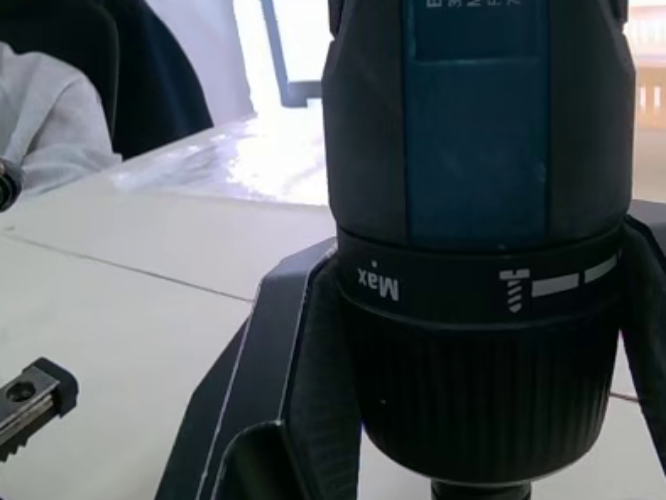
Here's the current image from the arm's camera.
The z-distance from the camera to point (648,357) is 0.073 meters.
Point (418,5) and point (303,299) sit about 0.035 meters from each other.
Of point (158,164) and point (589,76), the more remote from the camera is point (158,164).
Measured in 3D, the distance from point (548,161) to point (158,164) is 0.619 meters.
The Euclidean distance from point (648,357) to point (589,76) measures 0.033 meters.
